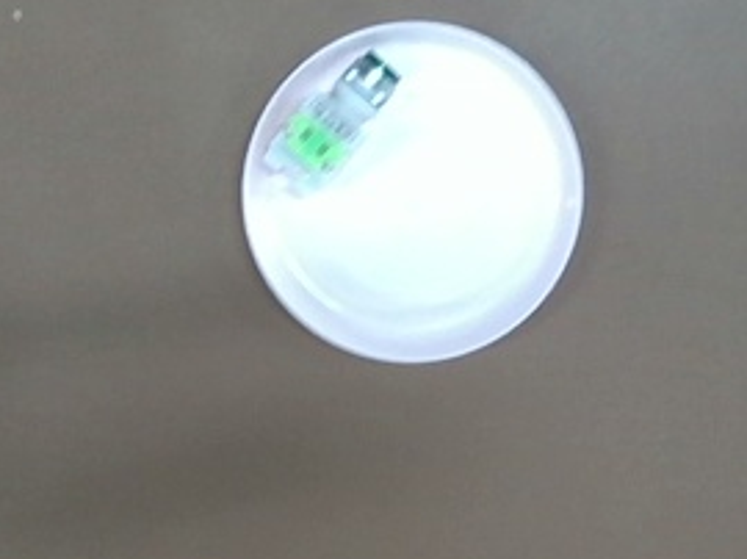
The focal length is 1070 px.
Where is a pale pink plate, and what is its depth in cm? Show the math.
Pixel: (460, 239)
Endpoints: (242, 193), (585, 193)
Apparent span = 585 - 242 = 343 px
Actual span ≈ 18.8 cm
Distance from the camera = focal length * actual span / apparent span = 1070 * 18.8 / 343 = 58.6 cm
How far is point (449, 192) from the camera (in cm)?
59.8
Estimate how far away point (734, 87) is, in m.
0.588
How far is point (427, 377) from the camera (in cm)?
61.6
